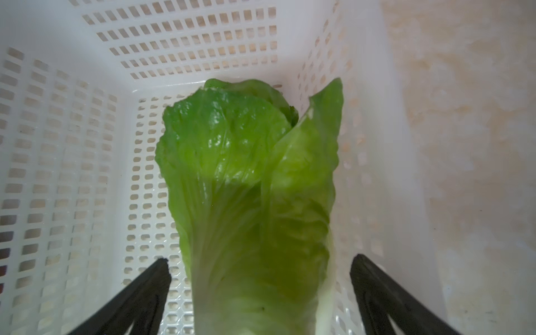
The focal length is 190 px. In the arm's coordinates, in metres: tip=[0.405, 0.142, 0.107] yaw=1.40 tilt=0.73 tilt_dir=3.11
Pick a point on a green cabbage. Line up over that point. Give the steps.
Green cabbage: pixel (231, 162)
Where the gripper would land: (258, 266)
Error right in the picture ≈ -0.009 m
Error up in the picture ≈ 0.045 m
Picture right, in the arm's axes = (cos(yaw), sin(yaw)) = (cos(1.40), sin(1.40)) = (0.170, 0.985)
Picture up, in the arm's axes = (-sin(yaw), cos(yaw)) = (-0.985, 0.170)
Move = error right × picture right + error up × picture up = -0.009 × (0.170, 0.985) + 0.045 × (-0.985, 0.170) = (-0.046, -0.001) m
New position = tip + move = (0.405, 0.142) + (-0.046, -0.001) = (0.359, 0.141) m
Distance to move = √((-0.046)² + (-0.001)²) = 0.046 m
Already lined up (within 0.02 m)? 0.046 ≥ 0.02, so no
